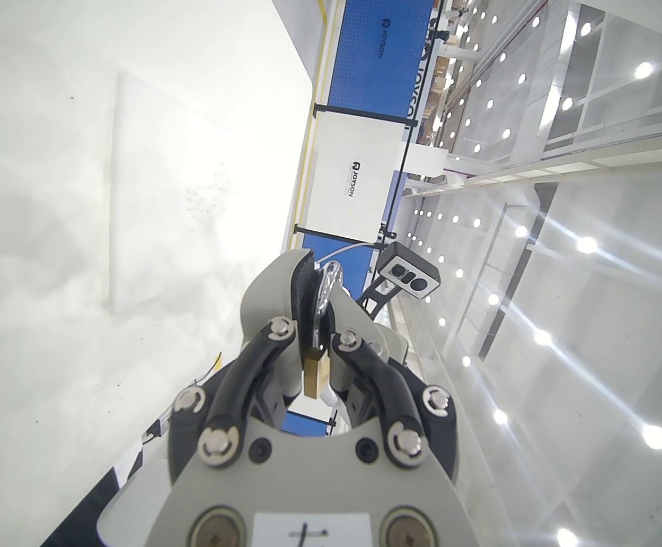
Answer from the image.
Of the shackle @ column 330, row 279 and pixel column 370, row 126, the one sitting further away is pixel column 370, row 126.
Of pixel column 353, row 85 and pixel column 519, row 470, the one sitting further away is pixel column 519, row 470.
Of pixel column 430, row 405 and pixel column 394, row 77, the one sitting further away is pixel column 394, row 77.
